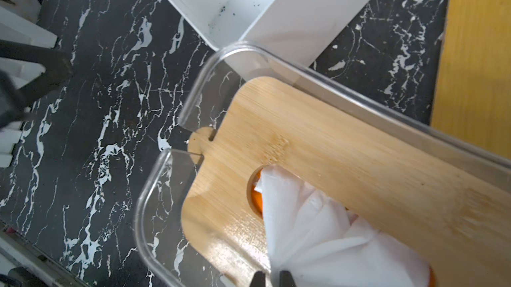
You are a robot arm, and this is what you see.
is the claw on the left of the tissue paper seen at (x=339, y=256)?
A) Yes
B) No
A
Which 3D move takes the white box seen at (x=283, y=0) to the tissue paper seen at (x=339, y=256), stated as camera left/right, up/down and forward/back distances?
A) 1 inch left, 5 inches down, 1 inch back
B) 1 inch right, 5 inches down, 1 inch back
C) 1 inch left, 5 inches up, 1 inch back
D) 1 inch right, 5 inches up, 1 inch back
B
